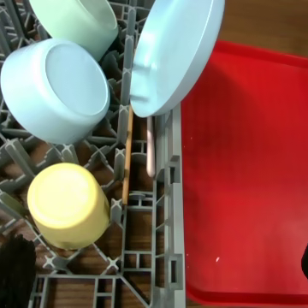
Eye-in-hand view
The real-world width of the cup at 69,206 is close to 5.8 centimeters.
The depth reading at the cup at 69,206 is 22.6 centimeters.
